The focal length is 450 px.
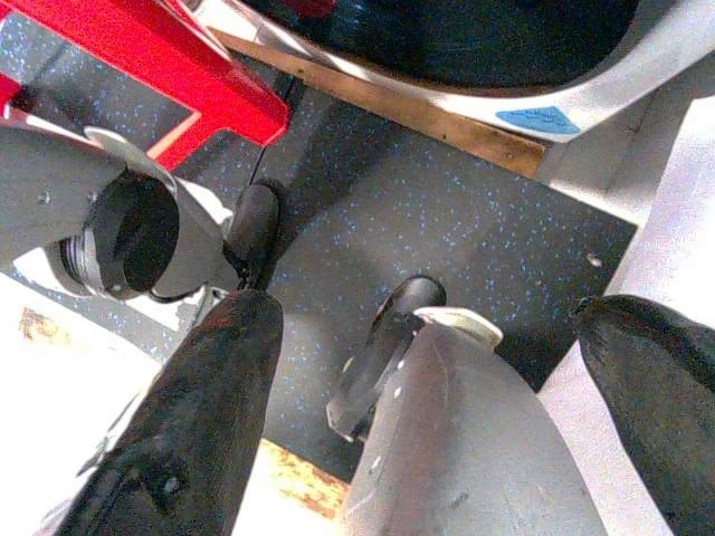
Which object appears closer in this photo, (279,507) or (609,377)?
(609,377)

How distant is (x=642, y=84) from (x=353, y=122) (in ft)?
1.105

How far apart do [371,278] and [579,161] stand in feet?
1.282

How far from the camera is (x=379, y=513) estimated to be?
0.368 ft

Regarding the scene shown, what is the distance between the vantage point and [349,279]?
0.622 meters

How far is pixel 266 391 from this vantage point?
0.276 ft

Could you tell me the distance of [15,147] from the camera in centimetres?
19.5

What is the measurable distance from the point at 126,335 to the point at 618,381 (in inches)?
28.82

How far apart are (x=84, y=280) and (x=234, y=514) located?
227 millimetres

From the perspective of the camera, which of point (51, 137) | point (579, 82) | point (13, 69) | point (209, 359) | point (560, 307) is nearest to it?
point (209, 359)

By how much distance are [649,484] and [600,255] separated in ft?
1.841

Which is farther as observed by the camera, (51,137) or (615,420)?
(51,137)

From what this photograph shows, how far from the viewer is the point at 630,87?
398 mm

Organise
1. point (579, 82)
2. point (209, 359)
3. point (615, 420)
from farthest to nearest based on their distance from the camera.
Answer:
1. point (579, 82)
2. point (615, 420)
3. point (209, 359)

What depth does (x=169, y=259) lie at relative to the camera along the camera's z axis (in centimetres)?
30.7

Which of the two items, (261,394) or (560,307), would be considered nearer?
(261,394)

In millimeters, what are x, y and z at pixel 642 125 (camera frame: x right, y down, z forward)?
(424, -203, 677)

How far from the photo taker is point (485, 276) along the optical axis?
59.7cm

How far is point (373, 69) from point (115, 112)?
1.263 ft

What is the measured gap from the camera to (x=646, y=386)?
3.02 inches

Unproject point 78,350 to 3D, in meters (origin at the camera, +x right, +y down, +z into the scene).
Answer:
(-0.459, 0.145, 0.736)

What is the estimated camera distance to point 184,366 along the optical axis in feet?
0.212

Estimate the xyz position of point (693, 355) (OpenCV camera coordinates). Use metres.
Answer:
(0.049, 0.014, 0.066)
